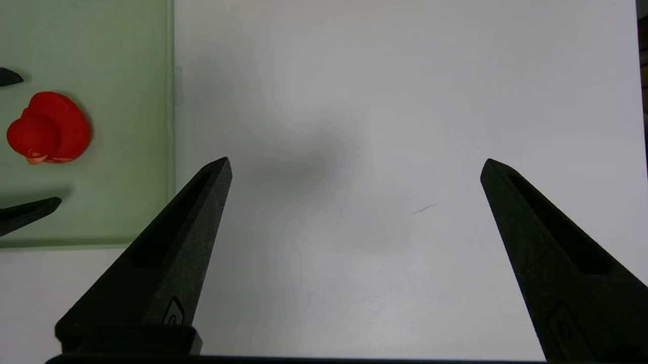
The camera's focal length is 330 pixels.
Q: the spot at (x=440, y=227) further than 100 mm from cam
A: Yes
Q: Please tell me the depth of the spot at (x=217, y=259) as seen from the camera. (Unit: millimeters)
A: 258 mm.
Q: Say whether the spot at (x=198, y=258) sits closer to the lens than the spot at (x=452, y=29) does.
A: Yes
Q: How far into the scene is the small red duck at (x=48, y=127), counting from the camera (millimeters)?
A: 222 mm or so.
Q: I'd like the distance from the camera to the spot at (x=392, y=142). (Unit: millimeters)
A: About 273 mm.
Q: What's the depth to the spot at (x=93, y=229) (millimeters)?
A: It's roughly 251 mm from the lens.
